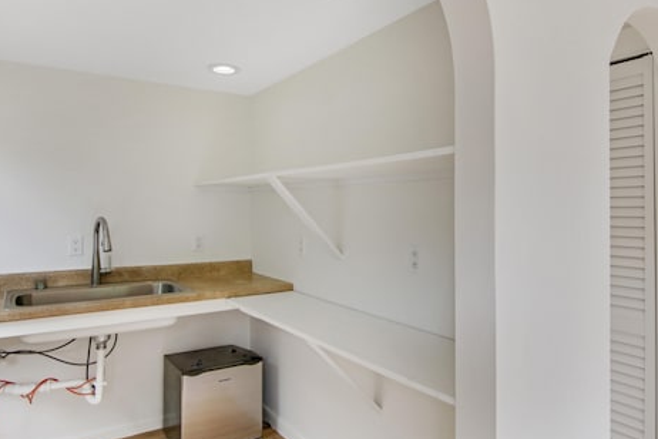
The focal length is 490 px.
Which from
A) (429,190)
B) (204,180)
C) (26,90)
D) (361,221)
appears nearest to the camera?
(429,190)

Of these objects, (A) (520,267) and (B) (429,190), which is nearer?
(A) (520,267)

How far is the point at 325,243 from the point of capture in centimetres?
238

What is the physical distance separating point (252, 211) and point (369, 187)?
1.34 metres

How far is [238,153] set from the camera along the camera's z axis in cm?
330

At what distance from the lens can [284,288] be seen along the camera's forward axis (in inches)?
108

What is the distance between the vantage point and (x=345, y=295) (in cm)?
235

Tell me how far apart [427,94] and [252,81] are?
1441 mm

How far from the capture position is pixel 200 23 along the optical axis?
207cm

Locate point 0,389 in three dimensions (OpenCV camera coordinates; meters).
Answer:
(-1.64, 0.85, 2.56)

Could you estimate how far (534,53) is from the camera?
1.13 m

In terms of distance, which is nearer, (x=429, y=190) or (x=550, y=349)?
(x=550, y=349)

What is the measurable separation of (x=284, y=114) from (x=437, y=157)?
1.72m

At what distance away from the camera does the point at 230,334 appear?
3200 mm

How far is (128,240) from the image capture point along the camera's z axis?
9.69 feet

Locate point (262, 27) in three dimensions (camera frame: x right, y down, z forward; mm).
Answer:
(-282, -824, 2094)

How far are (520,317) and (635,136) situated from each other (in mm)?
1190

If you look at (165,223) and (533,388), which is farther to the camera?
(165,223)

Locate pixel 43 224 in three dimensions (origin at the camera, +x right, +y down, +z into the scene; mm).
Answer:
(-1547, 25, 2734)

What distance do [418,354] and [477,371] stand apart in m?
0.51

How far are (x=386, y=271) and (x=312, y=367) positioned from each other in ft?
2.67

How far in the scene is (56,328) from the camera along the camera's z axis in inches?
86.0

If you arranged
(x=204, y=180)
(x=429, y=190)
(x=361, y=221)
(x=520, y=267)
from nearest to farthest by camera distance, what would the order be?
(x=520, y=267) → (x=429, y=190) → (x=361, y=221) → (x=204, y=180)
